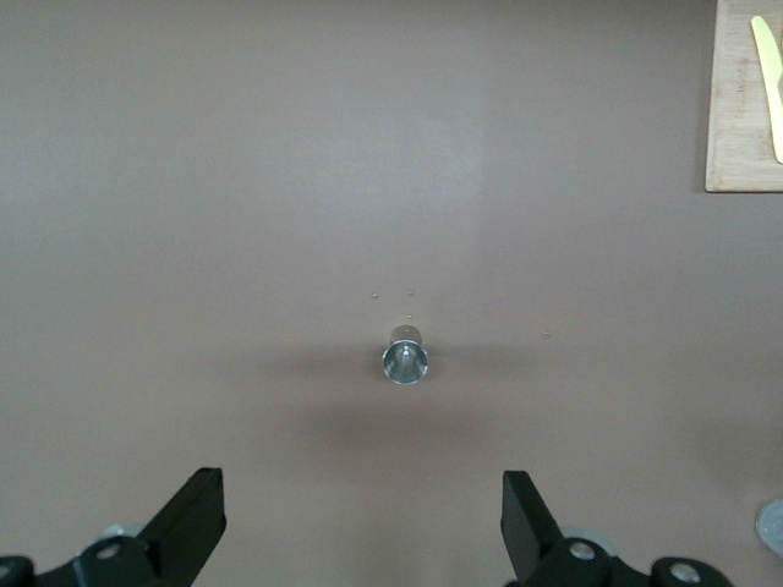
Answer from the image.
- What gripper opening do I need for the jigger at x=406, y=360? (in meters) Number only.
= 0.054
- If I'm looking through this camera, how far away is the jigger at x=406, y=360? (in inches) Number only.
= 21.8
